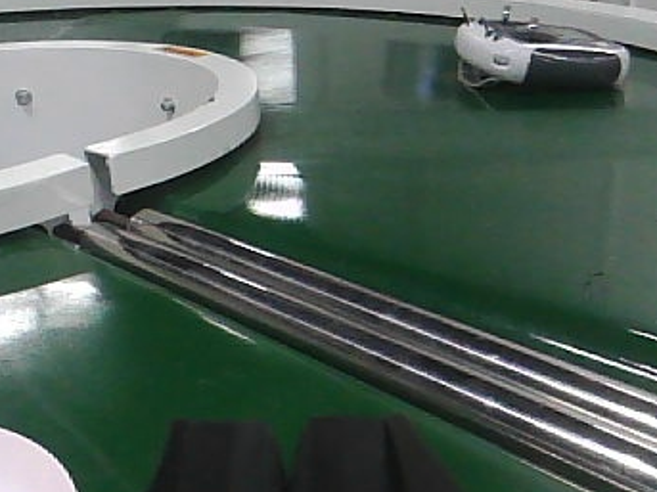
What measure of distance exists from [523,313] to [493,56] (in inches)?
19.55

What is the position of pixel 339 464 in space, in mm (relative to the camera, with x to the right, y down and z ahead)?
(1, 24, 106)

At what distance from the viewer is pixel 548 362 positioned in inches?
18.83

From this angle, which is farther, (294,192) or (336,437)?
(294,192)

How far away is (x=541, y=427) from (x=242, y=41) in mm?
969

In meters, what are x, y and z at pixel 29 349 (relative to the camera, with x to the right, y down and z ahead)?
(-0.159, 0.055, 0.498)

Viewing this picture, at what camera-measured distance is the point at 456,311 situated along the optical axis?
532 millimetres

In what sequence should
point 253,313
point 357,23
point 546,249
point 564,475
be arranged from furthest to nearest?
point 357,23 → point 546,249 → point 253,313 → point 564,475

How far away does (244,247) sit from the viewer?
24.43 inches

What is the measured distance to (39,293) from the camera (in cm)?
56.1

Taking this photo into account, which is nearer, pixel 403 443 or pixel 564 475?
pixel 403 443

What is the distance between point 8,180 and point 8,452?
0.302 metres

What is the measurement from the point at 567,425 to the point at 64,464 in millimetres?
221

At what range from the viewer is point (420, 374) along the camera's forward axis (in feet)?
1.536

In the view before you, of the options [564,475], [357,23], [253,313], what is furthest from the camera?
[357,23]

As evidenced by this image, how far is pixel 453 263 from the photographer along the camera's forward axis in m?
0.590

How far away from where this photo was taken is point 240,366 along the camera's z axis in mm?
477

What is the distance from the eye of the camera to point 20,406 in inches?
17.58

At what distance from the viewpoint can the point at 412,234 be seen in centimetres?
63.3

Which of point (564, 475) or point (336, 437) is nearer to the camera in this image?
point (336, 437)

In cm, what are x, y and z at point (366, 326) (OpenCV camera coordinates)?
(2.1, 4.4, 51.7)

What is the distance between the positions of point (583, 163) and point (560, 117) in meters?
0.137

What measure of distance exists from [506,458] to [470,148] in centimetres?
43.8
